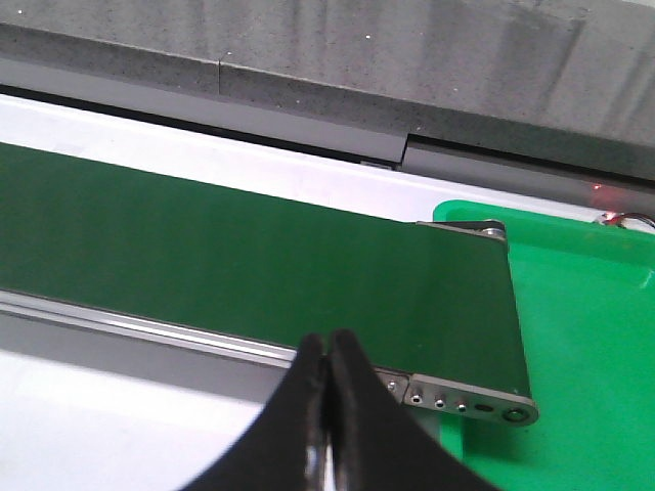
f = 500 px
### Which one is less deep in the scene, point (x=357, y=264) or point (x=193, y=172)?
Point (x=357, y=264)

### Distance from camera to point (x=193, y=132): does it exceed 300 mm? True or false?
True

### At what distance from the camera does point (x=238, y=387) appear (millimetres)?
362 mm

